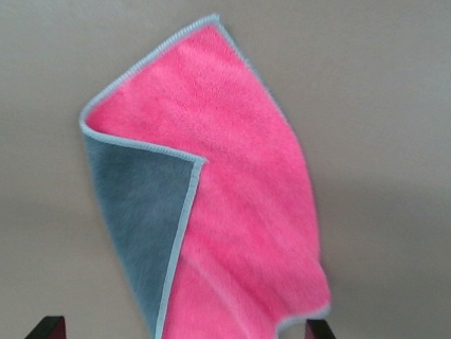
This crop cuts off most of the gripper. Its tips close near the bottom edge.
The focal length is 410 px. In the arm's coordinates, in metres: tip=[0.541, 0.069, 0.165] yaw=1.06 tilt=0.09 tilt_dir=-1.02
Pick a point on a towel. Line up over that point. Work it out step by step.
Towel: pixel (200, 180)
Going straight down, the gripper lands at: (209, 216)
Gap right in the image ~ -0.007 m
Gap up in the image ~ 0.028 m
Image right, in the arm's axes = (cos(yaw), sin(yaw)) = (cos(1.06), sin(1.06)) = (0.489, 0.872)
Image up, in the arm's axes = (-sin(yaw), cos(yaw)) = (-0.872, 0.489)
Move = gap right * image right + gap up * image up = -0.007 * (0.489, 0.872) + 0.028 * (-0.872, 0.489) = (-0.028, 0.008) m
New position = tip + move = (0.541, 0.069) + (-0.028, 0.008) = (0.513, 0.077) m
Length of the move = sqrt((-0.028)**2 + 0.008**2) = 0.029 m
Lined up before the move (within 0.02 m)? 0.029 >= 0.02, so no
